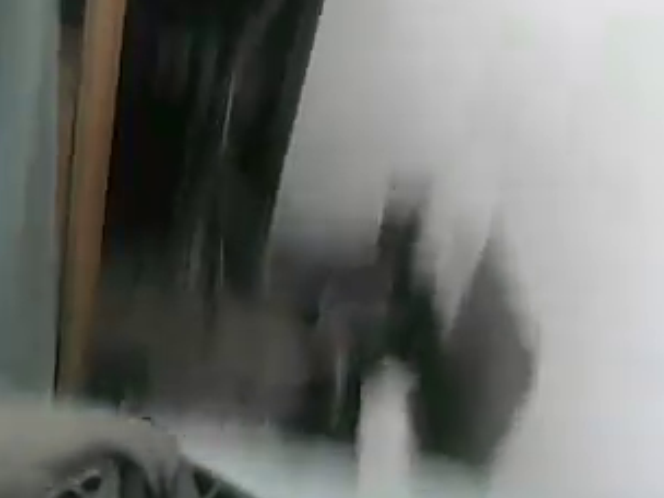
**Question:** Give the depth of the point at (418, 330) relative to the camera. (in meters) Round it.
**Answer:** 1.76

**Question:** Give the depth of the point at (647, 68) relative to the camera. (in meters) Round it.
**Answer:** 1.27

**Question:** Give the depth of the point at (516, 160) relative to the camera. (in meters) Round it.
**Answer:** 1.57

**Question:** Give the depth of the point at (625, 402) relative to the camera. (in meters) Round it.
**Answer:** 1.18

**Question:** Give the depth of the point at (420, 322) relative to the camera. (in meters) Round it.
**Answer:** 1.77

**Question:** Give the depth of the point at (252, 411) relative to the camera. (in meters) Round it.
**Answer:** 1.68

